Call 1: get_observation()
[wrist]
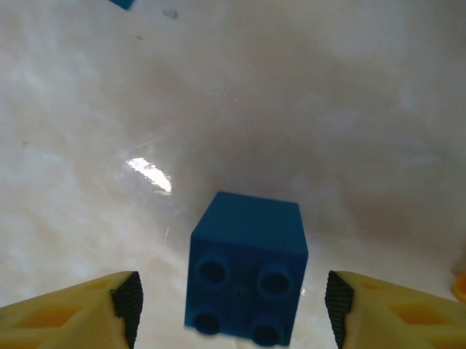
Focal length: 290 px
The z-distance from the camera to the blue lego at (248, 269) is 0.075 m.
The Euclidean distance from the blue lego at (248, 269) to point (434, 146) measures 0.077 m.
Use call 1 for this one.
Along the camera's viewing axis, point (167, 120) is 0.108 m out.
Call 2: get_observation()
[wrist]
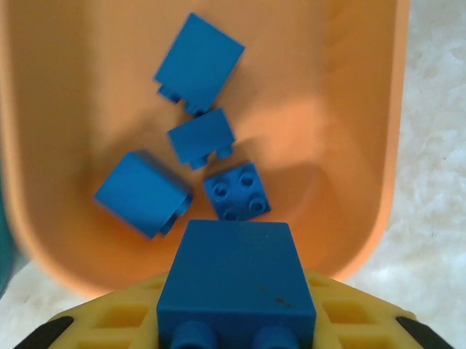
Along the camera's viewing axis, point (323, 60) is 0.175 m out.
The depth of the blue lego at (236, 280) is 0.066 m.
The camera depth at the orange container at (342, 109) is 0.163 m.
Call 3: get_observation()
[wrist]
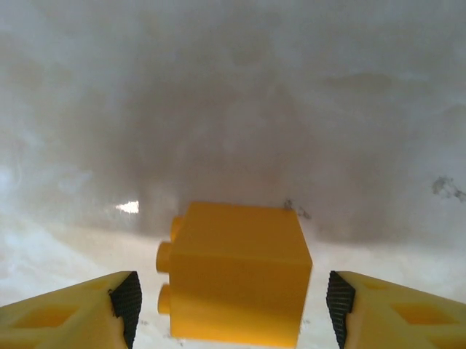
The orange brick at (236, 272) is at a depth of 0.076 m.
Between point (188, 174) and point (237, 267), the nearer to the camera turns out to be point (237, 267).
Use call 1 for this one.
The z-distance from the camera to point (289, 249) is 0.074 m.
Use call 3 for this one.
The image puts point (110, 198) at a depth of 0.106 m.
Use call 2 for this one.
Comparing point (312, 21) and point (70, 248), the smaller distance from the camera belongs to point (70, 248).
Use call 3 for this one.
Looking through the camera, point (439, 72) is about 0.086 m away.
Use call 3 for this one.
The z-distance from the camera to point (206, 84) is 0.091 m.
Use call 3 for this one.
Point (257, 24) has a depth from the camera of 0.084 m.
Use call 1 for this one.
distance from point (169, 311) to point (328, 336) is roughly 0.071 m
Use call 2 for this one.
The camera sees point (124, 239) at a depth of 0.159 m.
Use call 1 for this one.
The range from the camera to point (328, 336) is 0.122 m.
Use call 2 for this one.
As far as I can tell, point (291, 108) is 0.179 m from the camera.
